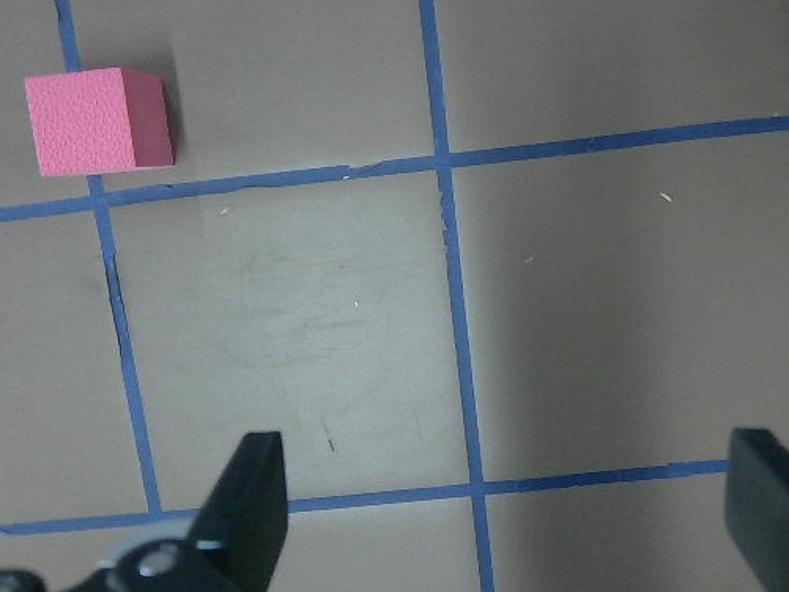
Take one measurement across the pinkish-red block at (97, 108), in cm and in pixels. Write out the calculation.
True size ≈ 6.0 cm
Opposite edges: (93, 71), (105, 171)
Size in pixels = √((105 − 93)² + (171 − 71)²) = 101 px
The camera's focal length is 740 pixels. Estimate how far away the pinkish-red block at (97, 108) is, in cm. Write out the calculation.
Distance = focal length × true size ÷ size in pixels = 740 × 6.0 ÷ 101 = 44.0 cm
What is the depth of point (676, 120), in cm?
49.0
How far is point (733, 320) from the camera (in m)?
0.51
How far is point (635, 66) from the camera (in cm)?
48.5
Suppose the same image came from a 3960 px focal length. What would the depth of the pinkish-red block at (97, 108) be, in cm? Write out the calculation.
Distance = focal length × true size ÷ size in pixels = 3960 × 6.0 ÷ 101 = 235.2 cm
